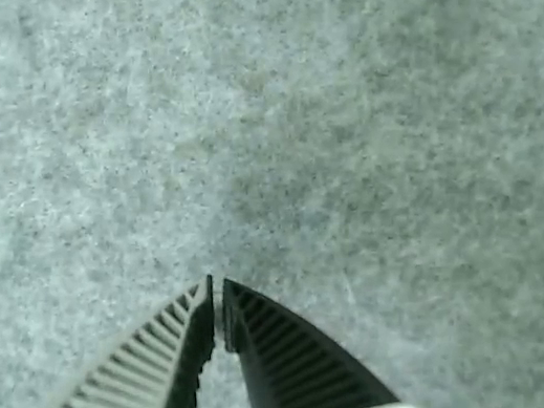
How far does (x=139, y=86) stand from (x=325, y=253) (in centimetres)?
7.2

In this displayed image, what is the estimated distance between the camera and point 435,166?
138 millimetres

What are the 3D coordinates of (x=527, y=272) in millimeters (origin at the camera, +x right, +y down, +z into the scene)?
(74, 20, 139)

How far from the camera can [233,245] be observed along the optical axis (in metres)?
0.139

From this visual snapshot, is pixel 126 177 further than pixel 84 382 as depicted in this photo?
Yes

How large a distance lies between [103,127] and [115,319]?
57mm

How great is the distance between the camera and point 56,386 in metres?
0.144

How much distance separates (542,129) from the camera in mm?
136

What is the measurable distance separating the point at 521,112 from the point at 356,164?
0.158 ft

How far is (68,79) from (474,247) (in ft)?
0.417

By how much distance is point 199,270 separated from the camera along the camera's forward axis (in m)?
0.139

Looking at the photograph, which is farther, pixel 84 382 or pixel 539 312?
pixel 539 312

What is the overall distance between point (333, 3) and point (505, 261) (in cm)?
8.9

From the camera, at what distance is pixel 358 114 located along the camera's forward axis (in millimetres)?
136

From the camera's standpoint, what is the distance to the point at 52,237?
0.139 metres

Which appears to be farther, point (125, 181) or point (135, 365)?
point (125, 181)

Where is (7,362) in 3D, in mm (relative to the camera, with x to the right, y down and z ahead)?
(-80, 48, 143)

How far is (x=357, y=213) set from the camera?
0.454 ft

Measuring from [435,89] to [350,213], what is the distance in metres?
0.042

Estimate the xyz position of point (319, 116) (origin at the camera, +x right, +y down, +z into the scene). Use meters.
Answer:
(0.014, -0.025, 0.137)

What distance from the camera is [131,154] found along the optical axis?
13.8 cm
